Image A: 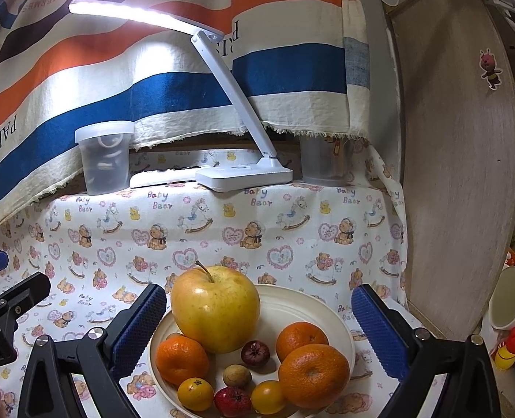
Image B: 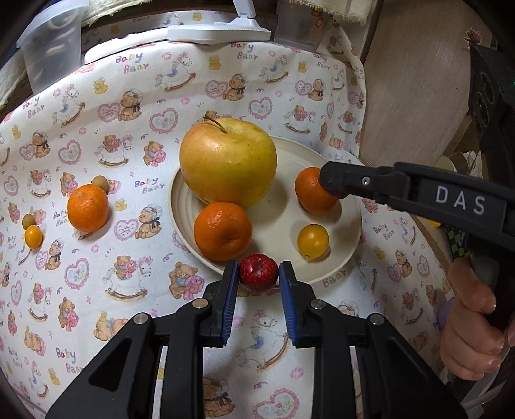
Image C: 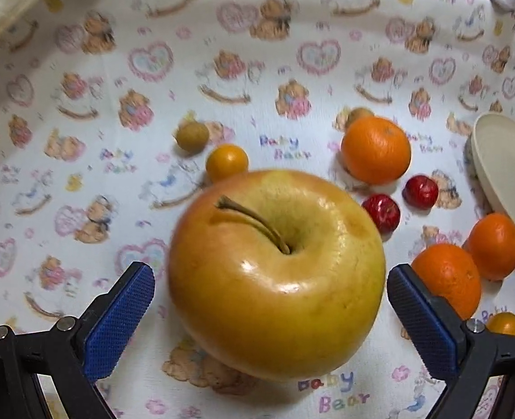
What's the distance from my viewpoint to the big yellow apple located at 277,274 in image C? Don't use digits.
Eighty-one millimetres

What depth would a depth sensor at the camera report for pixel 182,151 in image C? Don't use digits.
Two hundred millimetres

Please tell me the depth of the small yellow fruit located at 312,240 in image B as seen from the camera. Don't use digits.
One hundred sixty millimetres

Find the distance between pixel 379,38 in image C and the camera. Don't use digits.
One hundred seventy-four millimetres

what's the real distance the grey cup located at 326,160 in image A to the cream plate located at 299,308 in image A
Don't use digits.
Two hundred nine millimetres

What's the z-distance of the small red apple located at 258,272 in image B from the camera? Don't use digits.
One hundred twelve millimetres

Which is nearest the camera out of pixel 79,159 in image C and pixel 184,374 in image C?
Pixel 184,374 in image C

